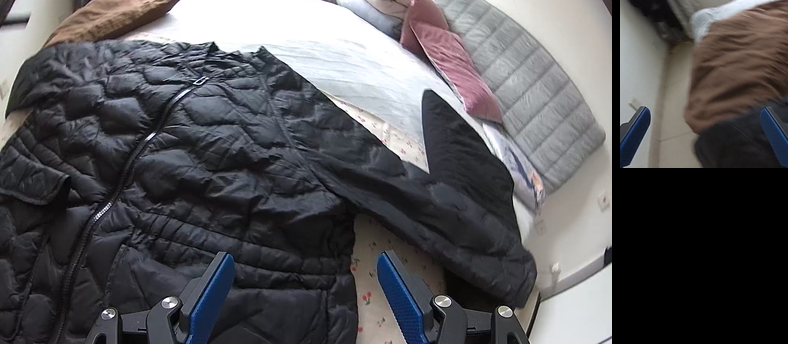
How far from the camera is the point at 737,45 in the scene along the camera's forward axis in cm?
39.0

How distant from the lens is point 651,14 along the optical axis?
151.1 centimetres

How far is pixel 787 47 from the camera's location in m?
0.331

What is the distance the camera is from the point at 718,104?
323mm

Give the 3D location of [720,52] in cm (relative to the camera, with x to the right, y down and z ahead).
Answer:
(4.6, -8.6, 39.3)

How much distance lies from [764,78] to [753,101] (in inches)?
2.43

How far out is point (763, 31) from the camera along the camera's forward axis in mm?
409

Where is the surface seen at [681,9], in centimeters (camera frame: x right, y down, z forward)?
(-29.4, -93.7, 164.8)

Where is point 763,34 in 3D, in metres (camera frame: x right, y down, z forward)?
(0.183, -0.150, 0.400)

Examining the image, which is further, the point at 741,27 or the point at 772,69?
the point at 741,27

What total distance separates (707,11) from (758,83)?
67.6 centimetres

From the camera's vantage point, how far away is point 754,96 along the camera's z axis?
0.287 meters

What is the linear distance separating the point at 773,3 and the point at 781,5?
1.56 inches

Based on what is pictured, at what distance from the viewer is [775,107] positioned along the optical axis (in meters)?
0.263

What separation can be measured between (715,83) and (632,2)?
1.600 meters

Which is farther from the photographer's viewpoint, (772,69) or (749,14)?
(749,14)

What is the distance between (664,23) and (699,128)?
1.665m

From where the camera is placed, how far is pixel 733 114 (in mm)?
292

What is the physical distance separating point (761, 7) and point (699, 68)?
1.307 ft

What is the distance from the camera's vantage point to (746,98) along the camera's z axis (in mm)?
293

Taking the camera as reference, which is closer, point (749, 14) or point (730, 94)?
point (730, 94)
